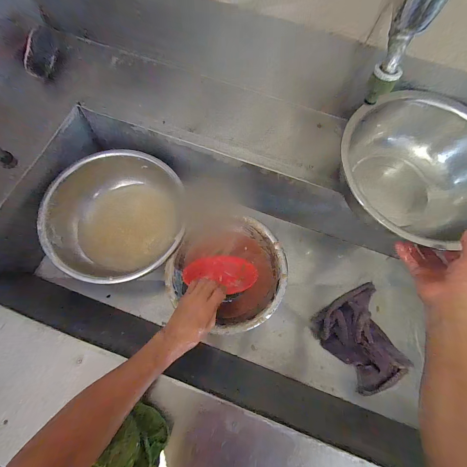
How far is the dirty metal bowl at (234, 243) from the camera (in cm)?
57.6
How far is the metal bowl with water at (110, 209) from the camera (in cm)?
59.7
